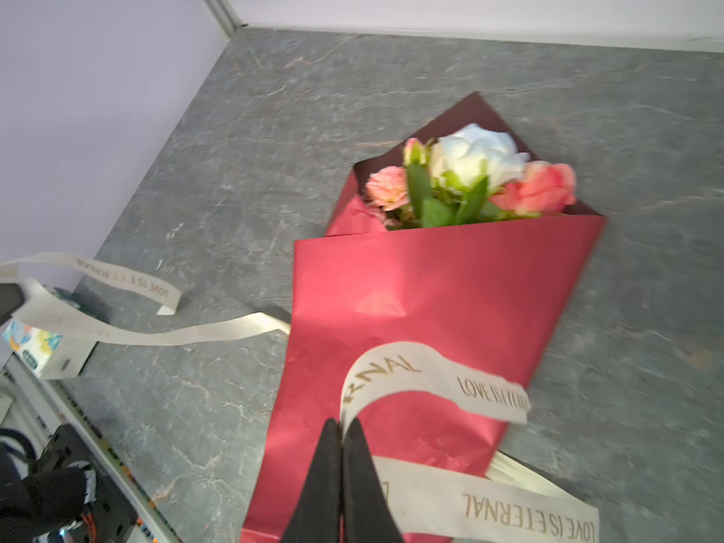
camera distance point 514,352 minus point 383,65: -7.6 inches
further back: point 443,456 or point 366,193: Point 366,193
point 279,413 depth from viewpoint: 12.0 inches
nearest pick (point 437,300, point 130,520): Point 437,300
